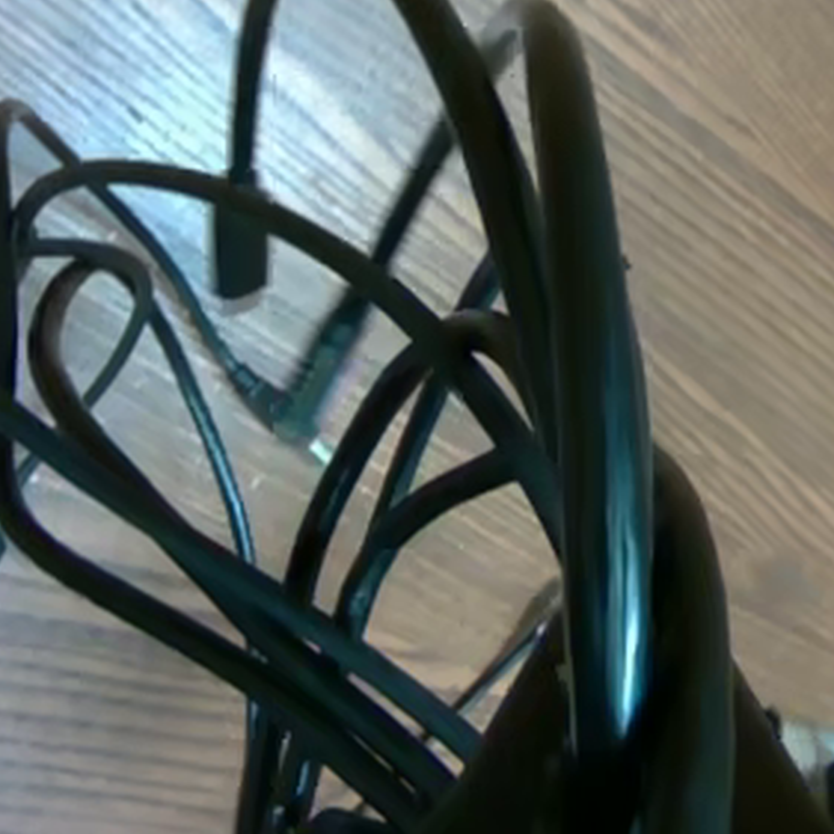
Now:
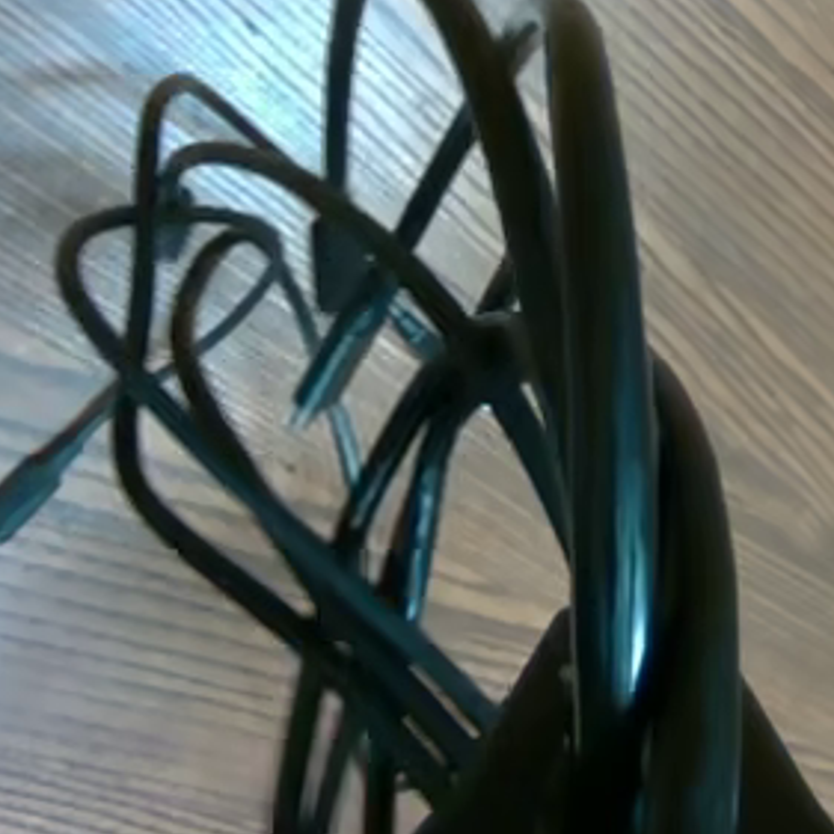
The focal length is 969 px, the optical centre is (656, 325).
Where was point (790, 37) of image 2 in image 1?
[685, 91]
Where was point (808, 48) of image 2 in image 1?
[703, 101]
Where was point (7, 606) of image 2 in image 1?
out of view
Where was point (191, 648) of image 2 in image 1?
[108, 744]
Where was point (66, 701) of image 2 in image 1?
out of view
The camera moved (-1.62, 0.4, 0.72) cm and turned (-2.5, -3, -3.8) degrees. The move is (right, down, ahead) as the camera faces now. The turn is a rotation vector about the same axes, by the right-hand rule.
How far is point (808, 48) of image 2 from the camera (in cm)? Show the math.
Match in image 1: (703, 101)
Lens distortion: small
Without the rotation = (703, 101) rotated by (2.5, 3, 3.8) degrees = (771, 60)
Disparity in x = 771 - 808 = -37 px
Pixels from centre = 771 - 656 = 115 px
Depth = (focal length * move right - pixels from centre * move ahead) / disparity = (969 * (-1.62) - 115 * 0.72) / (-37) = (-1569.78 - 82.8) / (-37) = -1652.58 / (-37) = 44.7 cm
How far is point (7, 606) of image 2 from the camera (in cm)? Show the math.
Match in image 1: out of view, so can't triangulate
Depth ≈ 29.8 cm
